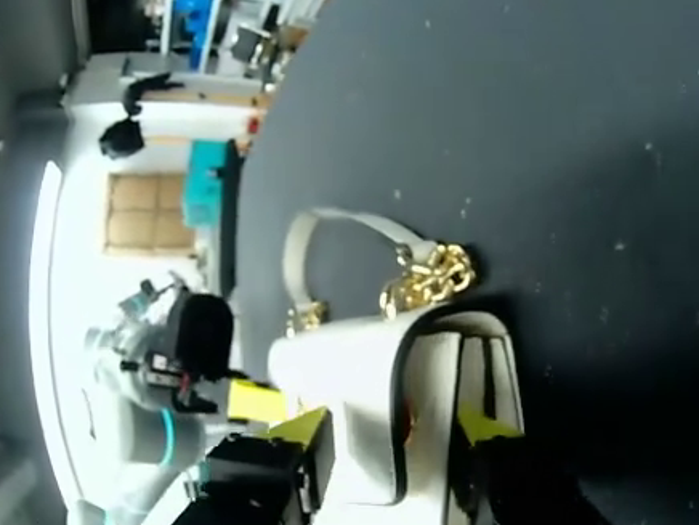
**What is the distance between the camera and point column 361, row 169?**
Roughly 0.207 metres from the viewpoint.

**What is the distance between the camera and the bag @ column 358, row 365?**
Roughly 0.115 metres from the viewpoint.

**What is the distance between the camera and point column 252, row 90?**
Roughly 3.161 metres from the viewpoint.

